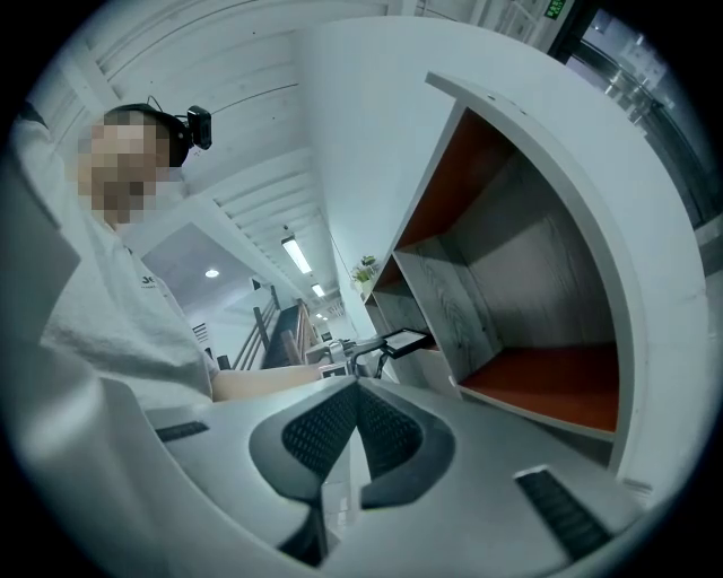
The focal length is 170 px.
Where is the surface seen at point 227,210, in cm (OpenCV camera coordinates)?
(-146.6, -83.4, 146.8)

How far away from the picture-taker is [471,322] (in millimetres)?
278

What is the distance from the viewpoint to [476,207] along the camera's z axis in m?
0.236

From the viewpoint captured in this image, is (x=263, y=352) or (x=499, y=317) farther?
(x=263, y=352)

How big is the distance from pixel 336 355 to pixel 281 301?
5428 millimetres

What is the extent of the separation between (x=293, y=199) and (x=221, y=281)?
13.703 feet

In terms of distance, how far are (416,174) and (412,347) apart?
1.255 feet

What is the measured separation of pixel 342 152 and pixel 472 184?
70.9cm

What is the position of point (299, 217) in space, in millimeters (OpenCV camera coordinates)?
(-856, -949, 2133)

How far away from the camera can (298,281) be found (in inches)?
153.75

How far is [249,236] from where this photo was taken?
1.981 meters

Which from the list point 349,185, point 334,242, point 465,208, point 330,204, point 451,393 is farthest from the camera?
point 334,242

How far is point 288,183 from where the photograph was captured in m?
1.582

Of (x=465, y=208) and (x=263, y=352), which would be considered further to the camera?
(x=263, y=352)

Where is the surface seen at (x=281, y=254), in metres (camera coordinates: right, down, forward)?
(-1.374, -0.557, 2.694)

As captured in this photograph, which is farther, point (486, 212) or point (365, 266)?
point (365, 266)

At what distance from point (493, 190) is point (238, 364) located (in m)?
3.794

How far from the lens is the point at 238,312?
3398 millimetres

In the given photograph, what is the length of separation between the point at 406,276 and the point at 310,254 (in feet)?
9.911

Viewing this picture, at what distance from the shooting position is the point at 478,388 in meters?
0.205

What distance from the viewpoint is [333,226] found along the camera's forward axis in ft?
5.434

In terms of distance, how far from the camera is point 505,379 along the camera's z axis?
186 millimetres

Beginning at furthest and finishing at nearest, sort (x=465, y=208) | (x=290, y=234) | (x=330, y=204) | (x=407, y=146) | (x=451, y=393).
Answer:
(x=290, y=234), (x=330, y=204), (x=451, y=393), (x=407, y=146), (x=465, y=208)
